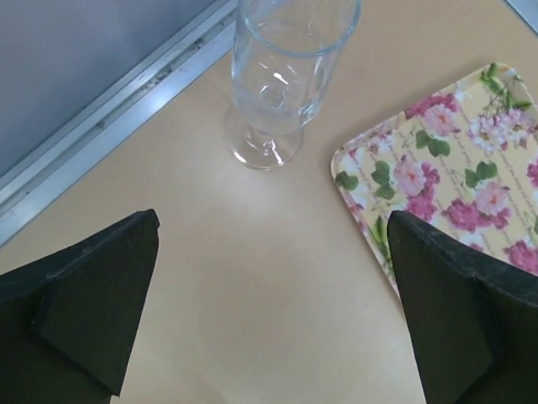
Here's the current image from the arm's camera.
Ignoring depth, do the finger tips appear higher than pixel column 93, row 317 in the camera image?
yes

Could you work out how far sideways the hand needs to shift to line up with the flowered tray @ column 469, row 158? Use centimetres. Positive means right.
+17.9

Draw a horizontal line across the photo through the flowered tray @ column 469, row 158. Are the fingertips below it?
yes

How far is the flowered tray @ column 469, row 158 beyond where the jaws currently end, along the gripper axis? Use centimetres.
19.0

